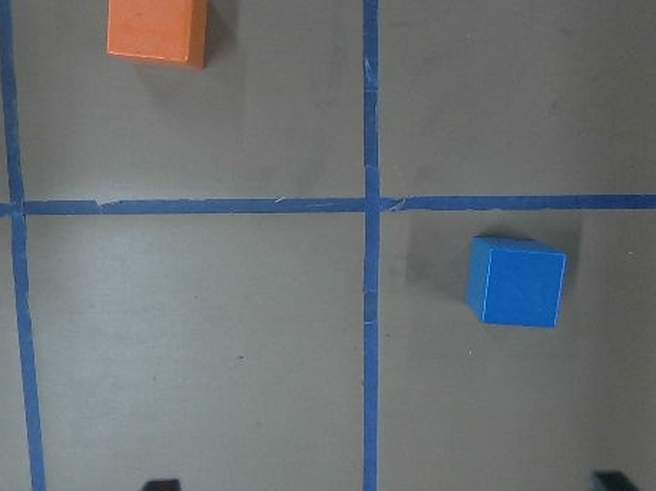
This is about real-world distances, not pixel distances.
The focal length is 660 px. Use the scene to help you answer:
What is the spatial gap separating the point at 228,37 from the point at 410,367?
0.262 metres

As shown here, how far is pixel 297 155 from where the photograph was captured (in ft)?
1.494

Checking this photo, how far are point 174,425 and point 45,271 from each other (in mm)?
144

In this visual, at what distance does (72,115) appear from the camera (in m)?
0.451

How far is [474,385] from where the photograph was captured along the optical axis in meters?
0.482

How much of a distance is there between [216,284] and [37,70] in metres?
0.187

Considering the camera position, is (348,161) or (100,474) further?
(100,474)

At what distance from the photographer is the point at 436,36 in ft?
1.451

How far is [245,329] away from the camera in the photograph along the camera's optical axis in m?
0.475

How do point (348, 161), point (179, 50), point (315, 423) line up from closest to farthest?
point (179, 50)
point (348, 161)
point (315, 423)

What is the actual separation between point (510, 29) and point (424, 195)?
0.407ft

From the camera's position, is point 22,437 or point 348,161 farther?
point 22,437

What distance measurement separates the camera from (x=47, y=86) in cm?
44.8

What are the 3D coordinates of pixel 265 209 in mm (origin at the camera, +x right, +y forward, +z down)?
(-43, 461, -25)

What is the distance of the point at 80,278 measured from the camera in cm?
46.9

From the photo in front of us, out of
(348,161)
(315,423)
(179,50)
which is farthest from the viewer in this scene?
(315,423)

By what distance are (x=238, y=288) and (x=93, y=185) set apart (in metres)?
0.122

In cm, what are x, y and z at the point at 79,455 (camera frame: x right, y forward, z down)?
(-18.4, 49.1, 15.6)

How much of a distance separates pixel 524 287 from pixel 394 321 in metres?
0.098

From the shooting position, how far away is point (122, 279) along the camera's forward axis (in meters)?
0.470

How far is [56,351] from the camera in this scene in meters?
0.478

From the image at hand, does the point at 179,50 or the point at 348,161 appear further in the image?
the point at 348,161

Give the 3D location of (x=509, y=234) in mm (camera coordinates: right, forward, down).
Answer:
(127, 464, -8)
